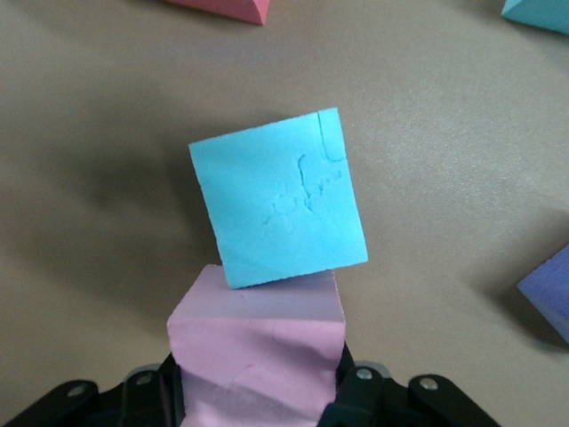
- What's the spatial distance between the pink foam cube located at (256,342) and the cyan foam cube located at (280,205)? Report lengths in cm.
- 5.0 centimeters
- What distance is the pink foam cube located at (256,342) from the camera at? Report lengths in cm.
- 11.4 centimeters
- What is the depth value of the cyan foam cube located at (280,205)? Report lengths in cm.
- 13.2 centimeters
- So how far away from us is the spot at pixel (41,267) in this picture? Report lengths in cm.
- 20.6 centimeters
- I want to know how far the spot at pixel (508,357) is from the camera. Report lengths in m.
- 0.198 meters
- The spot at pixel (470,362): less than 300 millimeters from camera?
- yes
